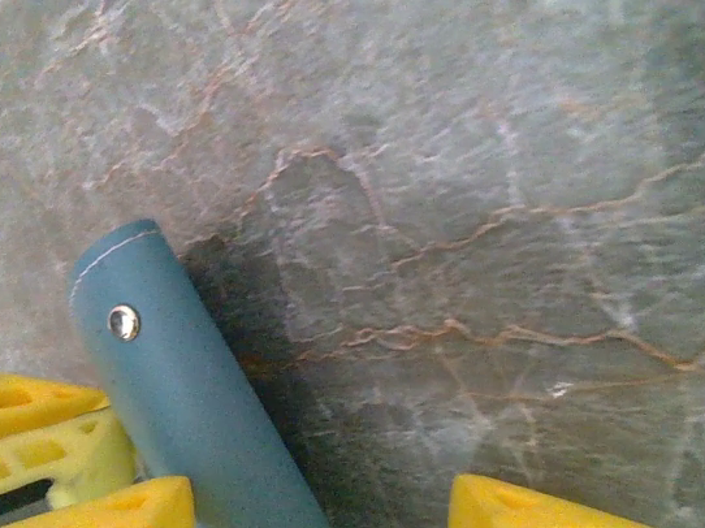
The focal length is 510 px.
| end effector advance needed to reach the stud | 1.3 cm. |
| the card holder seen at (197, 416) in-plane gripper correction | 2.2 cm left, 1.5 cm up. |
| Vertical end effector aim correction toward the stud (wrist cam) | Up. |
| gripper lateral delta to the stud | 3.6 cm left. |
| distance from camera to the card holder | 9.1 cm. |
